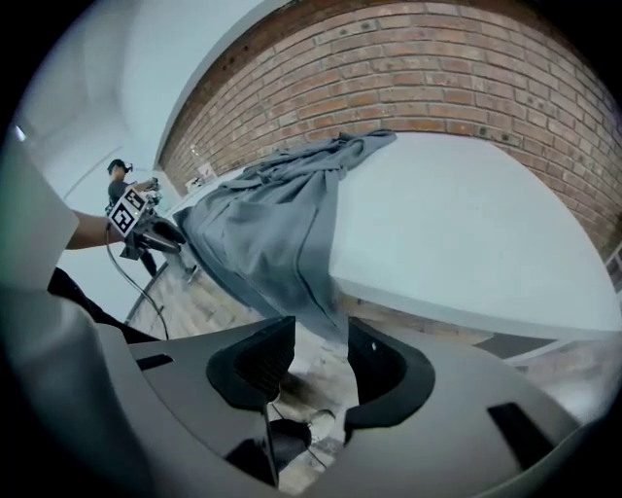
Of point x=419, y=194 and point x=207, y=302, which has the smaller depth? point x=419, y=194
How far from the camera would you say point x=317, y=381 is, in cm? No need to be exact. about 62 centimetres
how far apart point x=419, y=194 and point x=317, y=381
Give it in cm. No need to be exact. about 92 centimetres
Which of the two, point x=200, y=159 or point x=232, y=162, is further from the camera? point x=232, y=162
In this picture, how far from the camera is point x=416, y=169, in cm? No need to be exact. about 17 centimetres
Distance, point x=249, y=140 to point x=416, y=169, in cm? No need to be exact. about 98 centimetres
distance camera point x=249, y=140
Give it in cm. No need to be exact. about 74 centimetres
